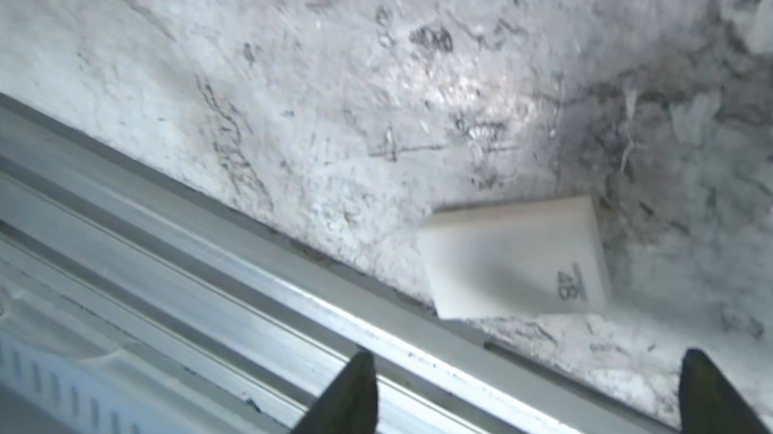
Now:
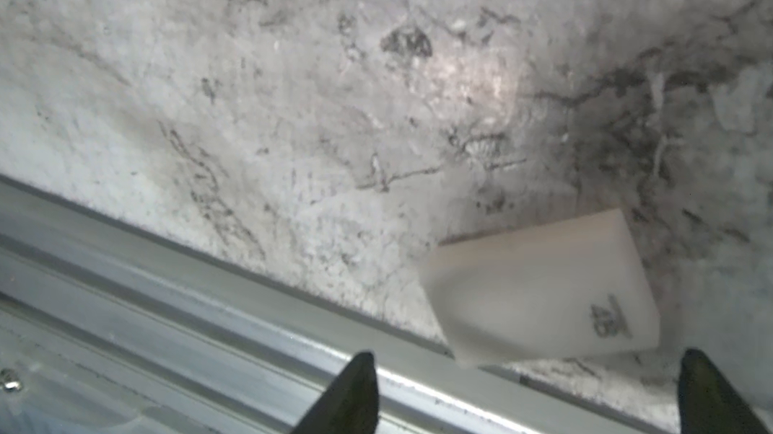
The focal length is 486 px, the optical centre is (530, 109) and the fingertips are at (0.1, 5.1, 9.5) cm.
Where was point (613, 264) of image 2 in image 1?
[579, 242]
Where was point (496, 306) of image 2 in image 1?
[477, 269]
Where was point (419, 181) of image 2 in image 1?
[425, 155]
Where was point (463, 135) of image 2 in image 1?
[468, 121]
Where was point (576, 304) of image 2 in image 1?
[544, 273]
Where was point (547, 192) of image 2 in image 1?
[532, 176]
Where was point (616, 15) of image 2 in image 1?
[604, 40]
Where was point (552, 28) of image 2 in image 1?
[553, 43]
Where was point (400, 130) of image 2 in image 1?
[415, 109]
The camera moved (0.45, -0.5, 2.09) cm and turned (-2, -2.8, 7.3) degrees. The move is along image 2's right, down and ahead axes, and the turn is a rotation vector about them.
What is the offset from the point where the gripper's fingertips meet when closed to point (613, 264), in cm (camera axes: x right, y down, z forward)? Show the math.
In image 1: (579, 242)
Lens distortion: small
Without the rotation = (579, 242) rotated by (2, 2.8, -7.3) degrees = (618, 216)
Disparity in y = 216 - 264 = -48 px
Pixels from centre = 216 - 109 = 107 px
Depth = (focal length * move down - pixels from centre * move ahead) / disparity = (486 * (-0.5) - 107 * 2.09) / (-48) = (-243 - 223.63) / (-48) = -466.63 / (-48) = 9.7 cm
Right of the camera: about 1.7 cm
Down from the camera: about 2.9 cm
Offset = (right, down, depth) - fingertips = (1.7, 2.9, 9.7) - (0.1, 5.1, 9.5) = (1.6, -2.2, 0.2) cm
Between the fingers? no
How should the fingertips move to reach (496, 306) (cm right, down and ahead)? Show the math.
In image 1: (477, 269)
Lens distortion: small
Without the rotation = (477, 269) rotated by (2, 2.8, -7.3) degrees = (521, 254)
Disparity in y = 254 - 306 = -52 px
Pixels from centre = 254 - 109 = 145 px
Depth = (focal length * move down - pixels from centre * move ahead) / disparity = (486 * (-0.5) - 145 * 2.09) / (-52) = (-243 - 303.05) / (-52) = -546.05 / (-52) = 10.5 cm
Right of the camera: about -0.7 cm
Down from the camera: about 4.0 cm
Offset = (right, down, depth) - fingertips = (-0.7, 4.0, 10.5) - (0.1, 5.1, 9.5) = (-0.8, -1.1, 1.0) cm
Between the fingers? maybe
